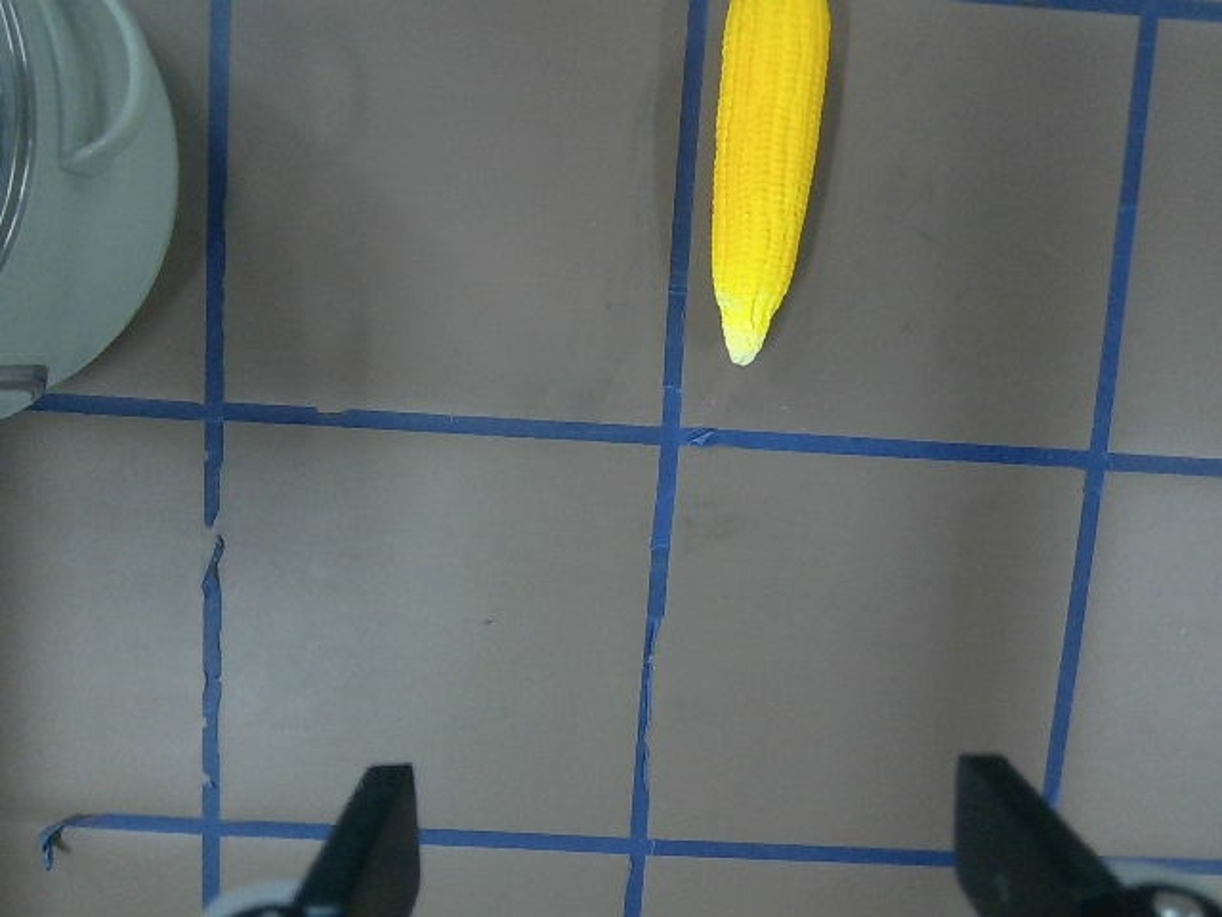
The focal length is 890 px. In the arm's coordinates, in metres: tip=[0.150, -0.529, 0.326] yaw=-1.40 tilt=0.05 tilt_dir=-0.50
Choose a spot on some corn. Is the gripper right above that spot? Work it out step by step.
Corn: pixel (778, 39)
Spot straight below the gripper: (623, 528)
Error right in the picture ≈ 0.074 m
Error up in the picture ≈ 0.237 m
Picture right, in the arm's axes = (cos(yaw), sin(yaw)) = (cos(-1.40), sin(-1.40)) = (0.170, -0.985)
Picture up, in the arm's axes = (-sin(yaw), cos(yaw)) = (0.985, 0.170)
Move = error right × picture right + error up × picture up = 0.074 × (0.170, -0.985) + 0.237 × (0.985, 0.170) = (0.246, -0.033) m
Goal = tip + move = (0.150, -0.529) + (0.246, -0.033) = (0.396, -0.562) m
Distance to move = √(0.246² + (-0.033)²) = 0.248 m
Lined up (within 0.02 m)? 0.248 ≥ 0.02, so no
